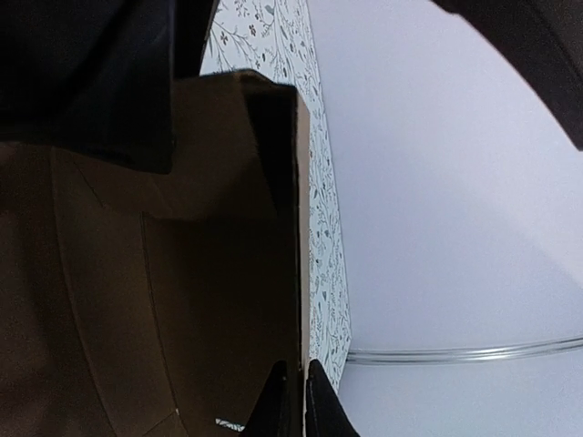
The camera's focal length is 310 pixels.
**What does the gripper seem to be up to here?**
It seems to be reaching for or holding the edge of an open cardboard box.

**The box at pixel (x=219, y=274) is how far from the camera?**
4.9 inches

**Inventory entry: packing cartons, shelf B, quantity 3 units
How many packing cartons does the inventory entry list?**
3 units

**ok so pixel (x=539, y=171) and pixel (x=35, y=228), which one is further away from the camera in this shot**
pixel (x=539, y=171)

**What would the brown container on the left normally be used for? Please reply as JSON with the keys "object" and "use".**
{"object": "cardboard box", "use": "storing or shipping things"}

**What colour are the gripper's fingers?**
Black

